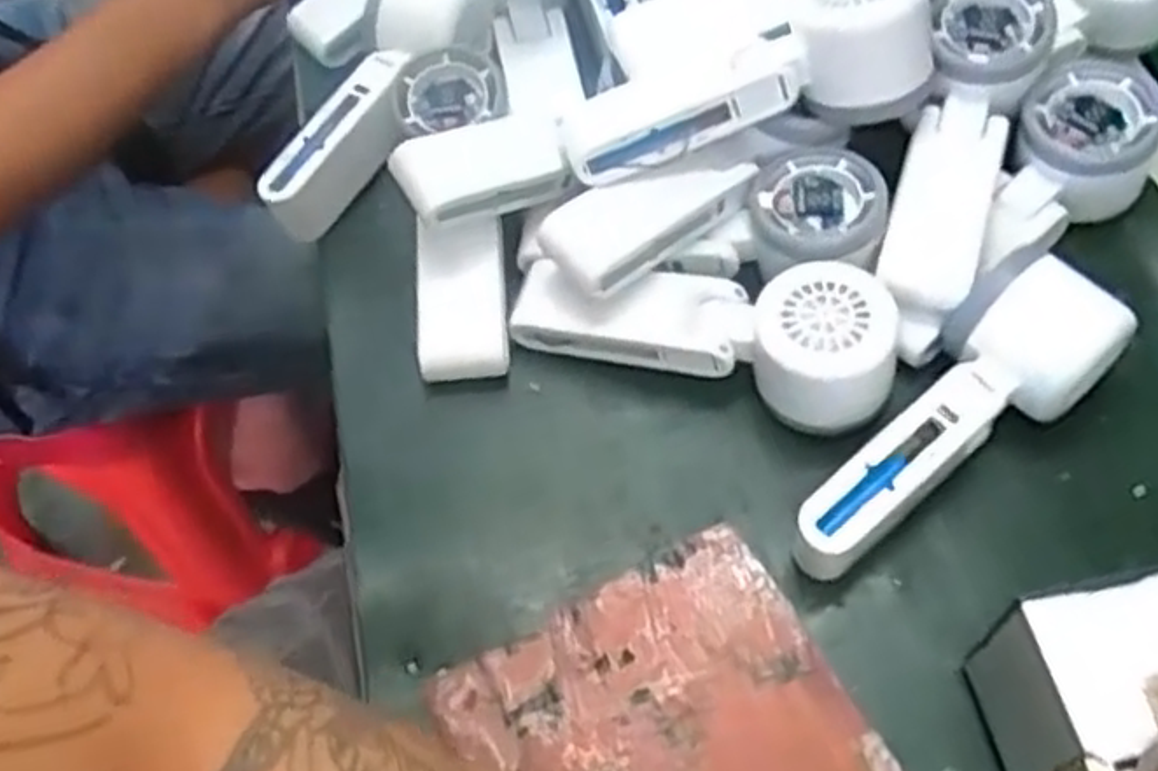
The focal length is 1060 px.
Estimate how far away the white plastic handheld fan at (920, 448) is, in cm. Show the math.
Edges: (1097, 286), (820, 580)
Physical span ~ 16.4 cm
Span in the image = sqrt((1097 - 820)**2 + (580 - 286)**2) = 404 px
Distance = focal length * physical span / span in the image = 1060 * 16.4 / 404 = 43.0 cm
